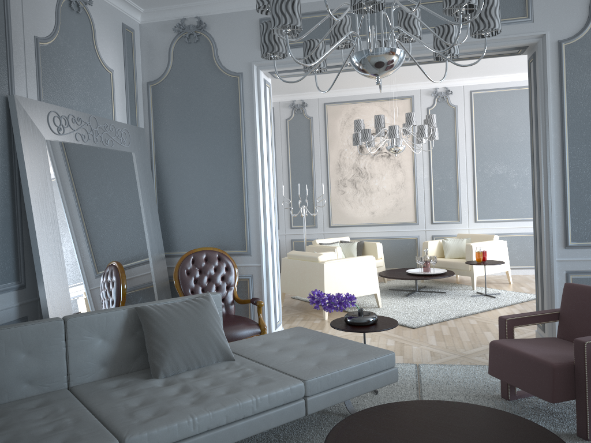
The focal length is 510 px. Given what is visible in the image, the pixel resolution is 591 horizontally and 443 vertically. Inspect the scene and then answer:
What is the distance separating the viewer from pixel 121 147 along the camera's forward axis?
3725mm

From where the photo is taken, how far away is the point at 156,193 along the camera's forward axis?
4203 mm

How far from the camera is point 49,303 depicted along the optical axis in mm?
2744

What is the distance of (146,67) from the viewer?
4.19 m

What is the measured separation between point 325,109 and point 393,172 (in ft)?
4.51

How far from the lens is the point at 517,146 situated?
7011 mm

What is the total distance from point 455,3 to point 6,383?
7.52 feet

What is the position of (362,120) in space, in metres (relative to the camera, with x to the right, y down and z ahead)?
(0.77, -1.05, 5.88)

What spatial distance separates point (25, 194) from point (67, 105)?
0.78 meters

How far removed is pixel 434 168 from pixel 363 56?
5.46 meters

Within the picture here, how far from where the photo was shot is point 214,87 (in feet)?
13.4

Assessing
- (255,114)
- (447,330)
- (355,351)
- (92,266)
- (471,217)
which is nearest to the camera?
(355,351)

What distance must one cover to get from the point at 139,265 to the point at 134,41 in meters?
1.78

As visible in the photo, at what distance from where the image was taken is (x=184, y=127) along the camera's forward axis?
13.6ft

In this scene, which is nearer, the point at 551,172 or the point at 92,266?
the point at 92,266

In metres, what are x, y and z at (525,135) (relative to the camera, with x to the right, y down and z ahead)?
(3.14, -1.06, 6.98)

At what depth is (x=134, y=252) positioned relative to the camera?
145 inches

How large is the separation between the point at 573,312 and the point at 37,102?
126 inches

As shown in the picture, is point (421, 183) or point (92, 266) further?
point (421, 183)

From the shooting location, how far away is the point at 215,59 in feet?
13.3

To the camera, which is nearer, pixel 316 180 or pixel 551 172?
pixel 551 172

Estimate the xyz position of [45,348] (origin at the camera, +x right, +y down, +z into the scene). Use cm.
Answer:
(-109, 59, 223)

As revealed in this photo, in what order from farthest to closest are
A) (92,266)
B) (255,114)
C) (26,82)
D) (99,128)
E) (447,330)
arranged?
(447,330) → (255,114) → (99,128) → (92,266) → (26,82)
